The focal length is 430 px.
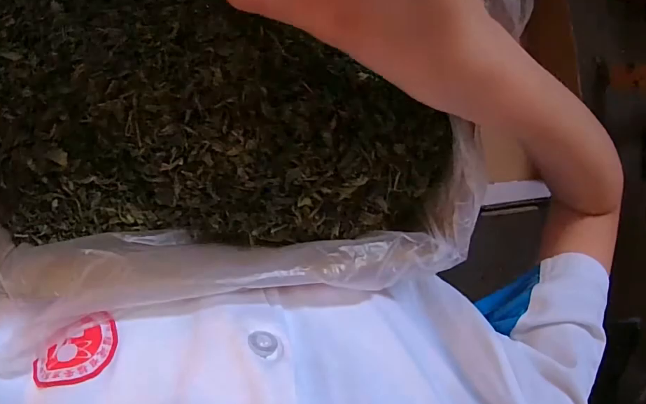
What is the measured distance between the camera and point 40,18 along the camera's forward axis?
172 mm

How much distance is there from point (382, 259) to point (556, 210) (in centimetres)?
18.2

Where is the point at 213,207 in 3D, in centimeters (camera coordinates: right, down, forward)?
(-5.6, 0.3, 21.5)

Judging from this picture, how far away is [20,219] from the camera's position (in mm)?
201

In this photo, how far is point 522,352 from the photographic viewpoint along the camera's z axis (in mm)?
219

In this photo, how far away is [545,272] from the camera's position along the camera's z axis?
0.257m

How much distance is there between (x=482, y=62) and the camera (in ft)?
0.485

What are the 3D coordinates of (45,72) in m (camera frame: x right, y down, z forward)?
(-0.132, -0.069, 0.175)

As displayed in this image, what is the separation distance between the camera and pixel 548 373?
0.208 metres

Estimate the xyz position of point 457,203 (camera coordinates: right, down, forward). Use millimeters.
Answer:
(74, 0, 227)

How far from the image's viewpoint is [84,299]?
16.7cm

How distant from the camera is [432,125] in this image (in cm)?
21.8

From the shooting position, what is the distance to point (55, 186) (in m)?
0.194

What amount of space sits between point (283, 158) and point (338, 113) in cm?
3.5
